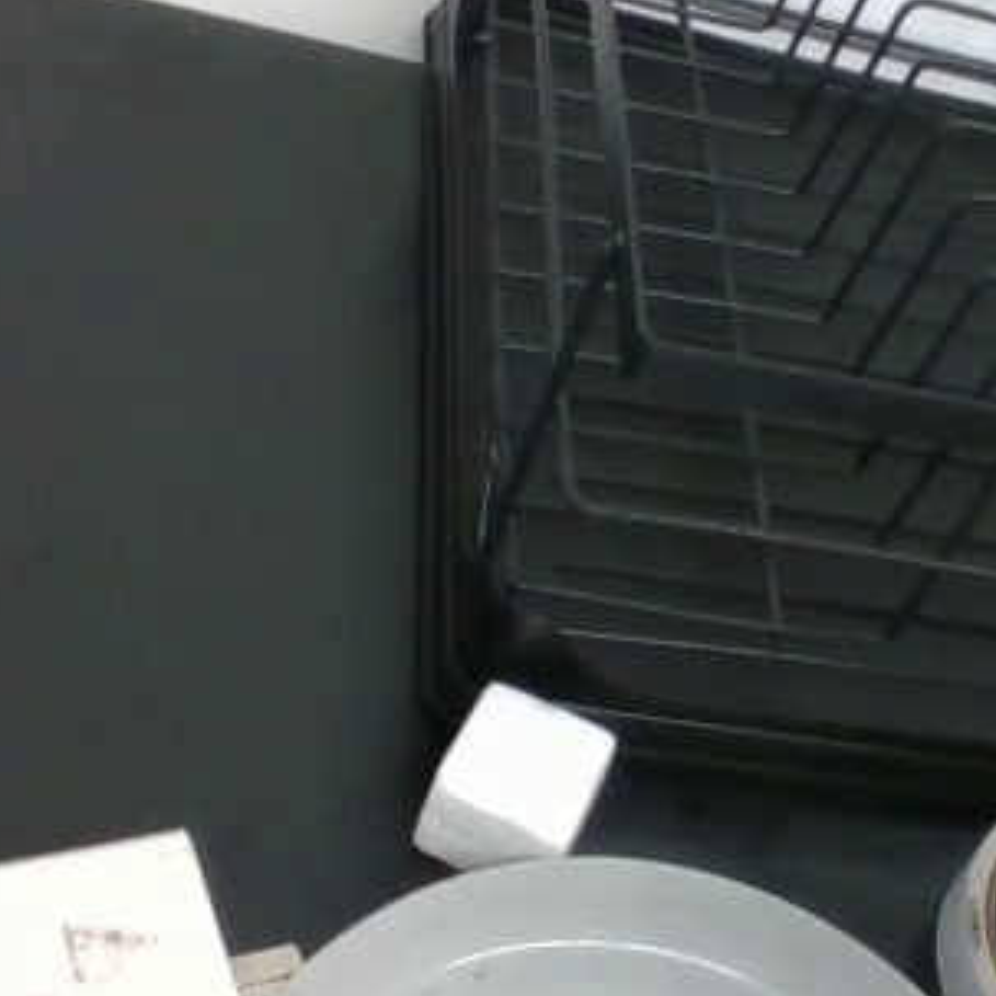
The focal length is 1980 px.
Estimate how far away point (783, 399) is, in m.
0.412
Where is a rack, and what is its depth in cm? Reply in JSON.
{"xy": [994, 412], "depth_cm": 42.4}
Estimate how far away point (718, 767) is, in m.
0.507
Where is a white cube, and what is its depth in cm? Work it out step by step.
Position in the image: (524, 767)
Edge pixels: (475, 866), (554, 708)
Apparent size = √((554 - 475)² + (866 - 708)²) = 177 px
Real size ≈ 4.0 cm
Depth = focal length · real size / apparent size = 1980 · 4.0 / 177 = 44.7 cm
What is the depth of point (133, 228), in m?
0.580
